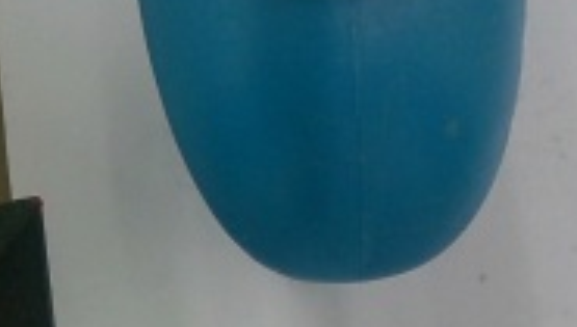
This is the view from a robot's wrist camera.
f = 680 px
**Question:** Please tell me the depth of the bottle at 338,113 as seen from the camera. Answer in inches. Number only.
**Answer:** 3

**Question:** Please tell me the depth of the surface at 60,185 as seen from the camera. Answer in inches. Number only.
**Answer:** 10

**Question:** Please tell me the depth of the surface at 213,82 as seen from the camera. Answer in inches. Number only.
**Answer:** 3

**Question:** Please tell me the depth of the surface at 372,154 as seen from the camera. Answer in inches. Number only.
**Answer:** 3

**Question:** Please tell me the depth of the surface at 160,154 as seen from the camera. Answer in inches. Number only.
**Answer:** 10

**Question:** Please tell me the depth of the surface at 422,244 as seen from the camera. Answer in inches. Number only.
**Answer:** 4

